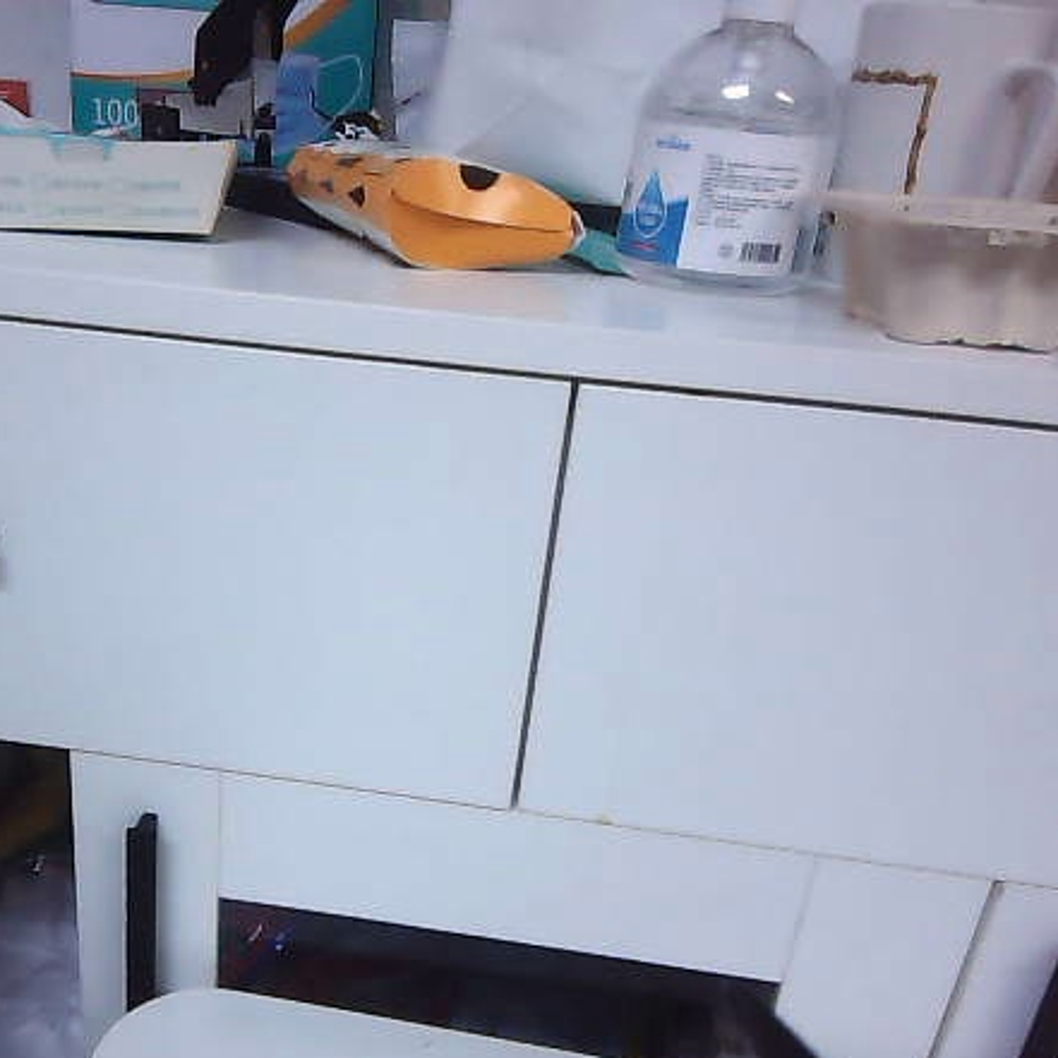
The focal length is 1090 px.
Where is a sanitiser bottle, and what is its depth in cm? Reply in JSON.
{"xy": [742, 113], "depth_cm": 44.2}
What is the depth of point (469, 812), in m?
0.468
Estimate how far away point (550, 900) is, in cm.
48.1
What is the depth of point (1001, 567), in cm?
39.6
